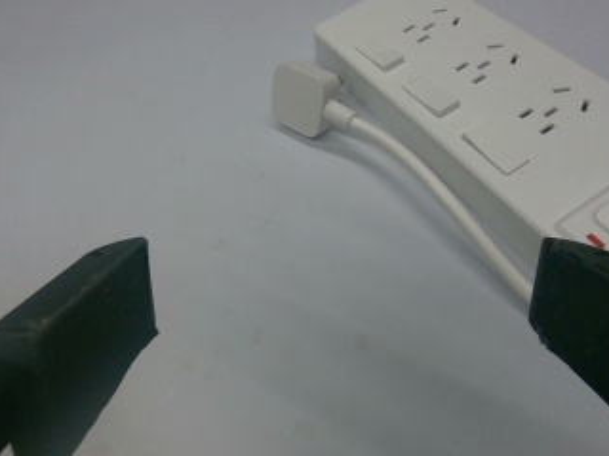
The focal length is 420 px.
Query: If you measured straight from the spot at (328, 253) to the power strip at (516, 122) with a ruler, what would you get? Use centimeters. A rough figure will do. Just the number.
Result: 11
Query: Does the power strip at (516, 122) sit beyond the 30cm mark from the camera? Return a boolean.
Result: False
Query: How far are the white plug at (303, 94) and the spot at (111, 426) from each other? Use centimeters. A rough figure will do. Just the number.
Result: 19
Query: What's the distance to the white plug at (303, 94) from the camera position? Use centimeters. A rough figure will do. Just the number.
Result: 22
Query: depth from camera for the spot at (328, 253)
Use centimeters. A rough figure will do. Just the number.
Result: 20
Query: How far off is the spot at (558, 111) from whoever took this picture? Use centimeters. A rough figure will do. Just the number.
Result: 20
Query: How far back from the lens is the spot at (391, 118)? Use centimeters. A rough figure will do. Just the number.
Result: 23
